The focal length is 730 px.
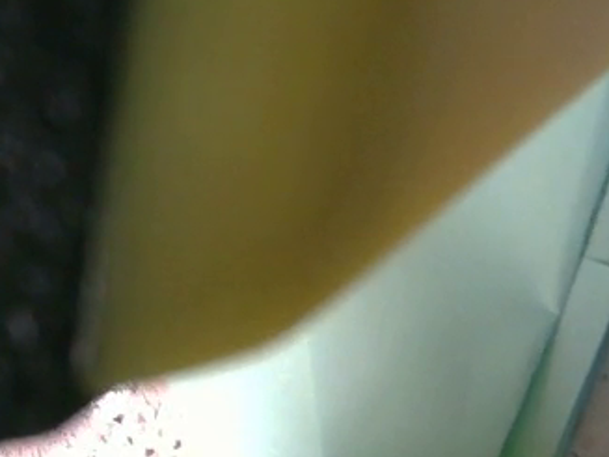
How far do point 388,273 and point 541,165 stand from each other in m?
0.021

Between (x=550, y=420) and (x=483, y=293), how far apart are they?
0.015 meters

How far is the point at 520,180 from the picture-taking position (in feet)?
0.244

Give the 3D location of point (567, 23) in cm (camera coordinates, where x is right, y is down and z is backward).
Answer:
(2.2, -1.7, -6.7)

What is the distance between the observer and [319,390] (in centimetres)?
9.5

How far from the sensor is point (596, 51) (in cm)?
6.8

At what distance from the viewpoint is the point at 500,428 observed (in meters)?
0.079

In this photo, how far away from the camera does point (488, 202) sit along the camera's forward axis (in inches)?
3.01

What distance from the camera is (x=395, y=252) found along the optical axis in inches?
3.26

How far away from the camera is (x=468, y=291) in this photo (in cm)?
7.9

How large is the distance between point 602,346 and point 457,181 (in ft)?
0.069

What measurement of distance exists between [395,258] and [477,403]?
0.018 m

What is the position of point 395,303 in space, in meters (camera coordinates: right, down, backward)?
(0.010, 0.009, -0.085)

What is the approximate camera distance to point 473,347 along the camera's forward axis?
3.14 inches

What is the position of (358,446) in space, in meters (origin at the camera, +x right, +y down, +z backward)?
(0.007, 0.028, -0.092)

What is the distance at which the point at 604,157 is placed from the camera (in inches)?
2.75
